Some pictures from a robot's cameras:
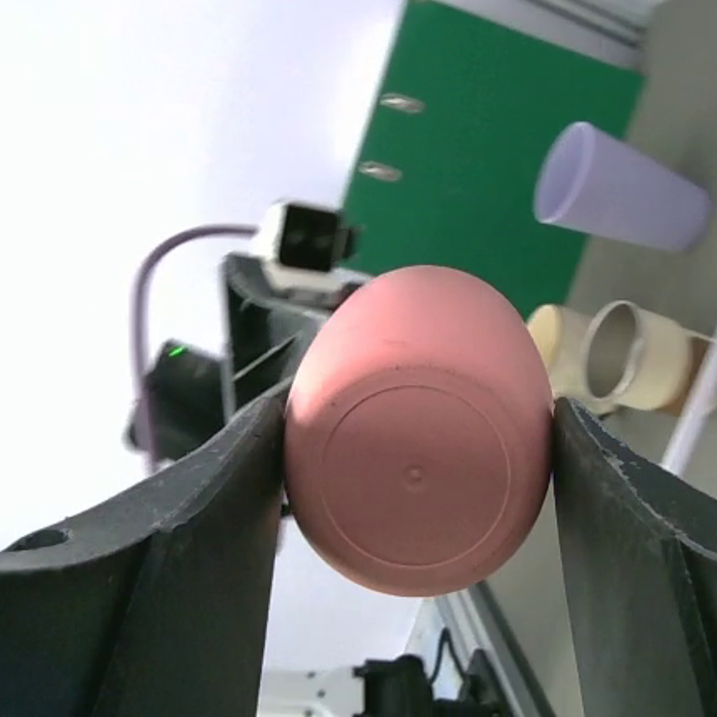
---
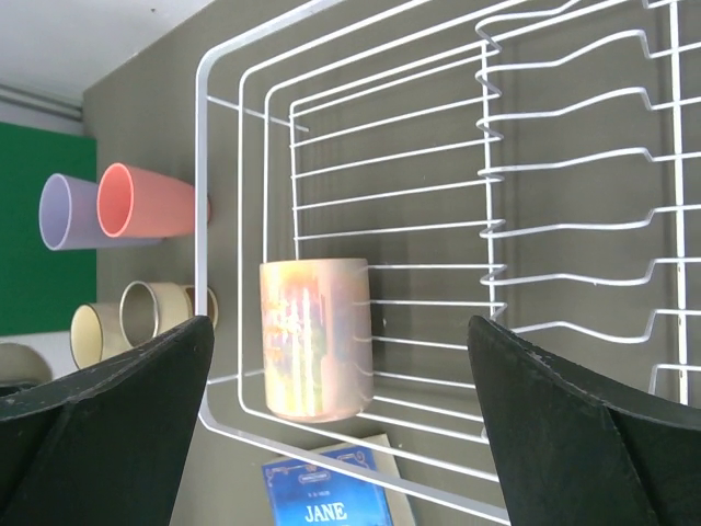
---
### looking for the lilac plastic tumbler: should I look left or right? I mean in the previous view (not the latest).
right

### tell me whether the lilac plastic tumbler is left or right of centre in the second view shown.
left

